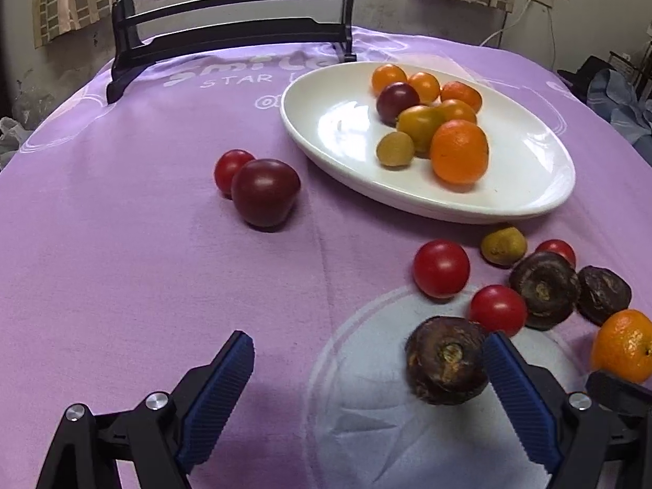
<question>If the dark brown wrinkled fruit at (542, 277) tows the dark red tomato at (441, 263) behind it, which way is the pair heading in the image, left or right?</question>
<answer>Right.</answer>
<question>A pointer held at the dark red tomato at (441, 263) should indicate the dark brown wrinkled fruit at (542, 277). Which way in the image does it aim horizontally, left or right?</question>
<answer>Right.</answer>
